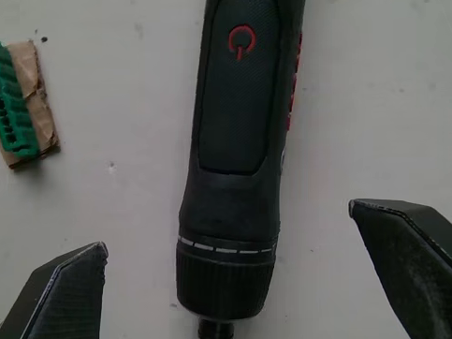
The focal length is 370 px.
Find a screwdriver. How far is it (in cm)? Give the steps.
Location: (229, 218)
Opposite edges: (185, 190), (278, 201)
Size in the image = sqrt((278 - 185)^2 + (201 - 190)^2) = 94 px
Actual size: about 3.5 cm
Distance from the camera = focal length * actual size / size in the image = 370 * 3.5 / 94 = 13.8 cm
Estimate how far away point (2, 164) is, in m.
0.174
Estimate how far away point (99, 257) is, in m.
0.104
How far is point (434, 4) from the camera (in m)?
0.150
